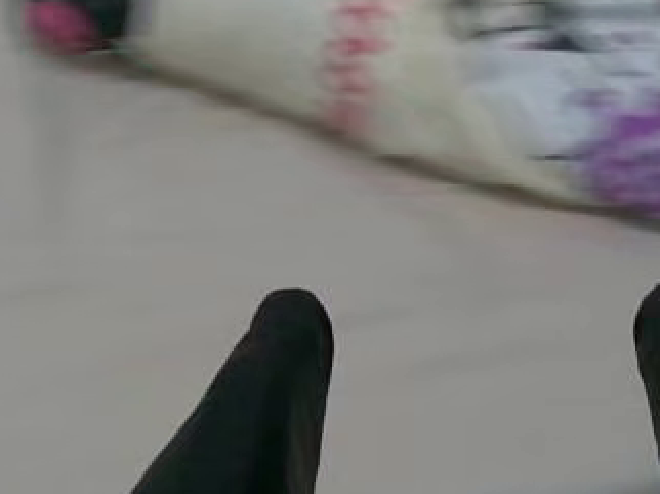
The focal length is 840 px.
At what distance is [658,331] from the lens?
0.297ft

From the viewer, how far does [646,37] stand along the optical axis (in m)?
0.439

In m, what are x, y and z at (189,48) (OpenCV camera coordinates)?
(-0.080, -0.114, 0.483)

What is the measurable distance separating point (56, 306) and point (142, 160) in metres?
0.098

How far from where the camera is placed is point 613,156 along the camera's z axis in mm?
426

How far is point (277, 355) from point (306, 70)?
391 millimetres

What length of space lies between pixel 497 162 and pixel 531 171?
19mm

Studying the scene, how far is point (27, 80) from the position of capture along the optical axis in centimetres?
53.0

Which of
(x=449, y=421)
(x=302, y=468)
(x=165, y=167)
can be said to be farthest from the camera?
(x=165, y=167)

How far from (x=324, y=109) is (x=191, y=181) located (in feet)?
0.280

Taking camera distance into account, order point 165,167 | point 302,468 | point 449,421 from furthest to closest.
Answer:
point 165,167 → point 449,421 → point 302,468

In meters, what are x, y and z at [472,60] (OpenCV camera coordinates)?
(0.077, -0.101, 0.443)

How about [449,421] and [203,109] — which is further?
[203,109]

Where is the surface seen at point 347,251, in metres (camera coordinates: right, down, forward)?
(0.010, 0.002, 0.453)

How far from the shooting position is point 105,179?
48.5 centimetres

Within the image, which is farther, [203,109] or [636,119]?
[203,109]

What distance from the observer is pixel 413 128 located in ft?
1.490

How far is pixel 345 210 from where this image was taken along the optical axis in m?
0.467

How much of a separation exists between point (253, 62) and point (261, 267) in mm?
118

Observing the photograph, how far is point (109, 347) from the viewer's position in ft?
1.404

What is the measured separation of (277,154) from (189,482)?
427 mm

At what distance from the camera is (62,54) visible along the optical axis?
21.32 inches
